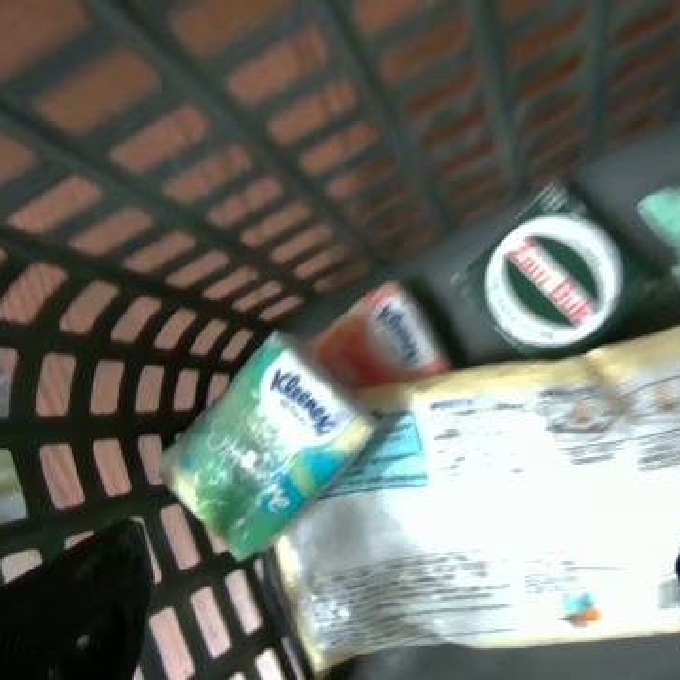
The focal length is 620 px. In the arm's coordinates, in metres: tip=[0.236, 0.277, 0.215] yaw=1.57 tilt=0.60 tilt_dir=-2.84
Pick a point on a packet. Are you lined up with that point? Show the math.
Packet: pixel (493, 535)
Spot straight below the gripper: (483, 470)
Error right in the image: about 0.004 m
Error up in the image: about -0.026 m
Image right, in the arm's axes = (cos(yaw), sin(yaw)) = (cos(1.57), sin(1.57)) = (0.001, 1.000)
Image up, in the arm's axes = (-sin(yaw), cos(yaw)) = (-1.000, 0.001)
Move = error right * image right + error up * image up = 0.004 * (0.001, 1.000) + (-0.026) * (-1.000, 0.001) = (0.026, 0.004) m
Goal = tip + move = (0.236, 0.277) + (0.026, 0.004) = (0.262, 0.281) m
Distance to move = sqrt(0.026^2 + 0.004^2) = 0.026 m
Lined up (within 0.02 m)? 0.026 >= 0.02, so no
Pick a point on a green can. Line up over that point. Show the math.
Green can: pixel (558, 282)
Spot straight below the gripper: (483, 470)
Error right in the image: about 0.031 m
Error up in the image: about 0.080 m
Image right, in the arm's axes = (cos(yaw), sin(yaw)) = (cos(1.57), sin(1.57)) = (0.001, 1.000)
Image up, in the arm's axes = (-sin(yaw), cos(yaw)) = (-1.000, 0.001)
Move = error right * image right + error up * image up = 0.031 * (0.001, 1.000) + 0.080 * (-1.000, 0.001) = (-0.080, 0.031) m
Goal = tip + move = (0.236, 0.277) + (-0.080, 0.031) = (0.156, 0.308) m
Distance to move = sqrt((-0.080)^2 + 0.031^2) = 0.086 m
Lined up before the move (within 0.02 m)? 0.086 >= 0.02, so no
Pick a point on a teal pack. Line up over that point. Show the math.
Teal pack: pixel (272, 442)
Spot straight below the gripper: (483, 470)
Error right in the image: about -0.075 m
Error up in the image: about 0.011 m
Image right, in the arm's axes = (cos(yaw), sin(yaw)) = (cos(1.57), sin(1.57)) = (0.001, 1.000)
Image up, in the arm's axes = (-sin(yaw), cos(yaw)) = (-1.000, 0.001)
Move = error right * image right + error up * image up = -0.075 * (0.001, 1.000) + 0.011 * (-1.000, 0.001) = (-0.011, -0.075) m
Goal = tip + move = (0.236, 0.277) + (-0.011, -0.075) = (0.225, 0.202) m
Distance to move = sqrt((-0.011)^2 + (-0.075)^2) = 0.076 m
Lined up before the move (within 0.02 m)? 0.076 >= 0.02, so no
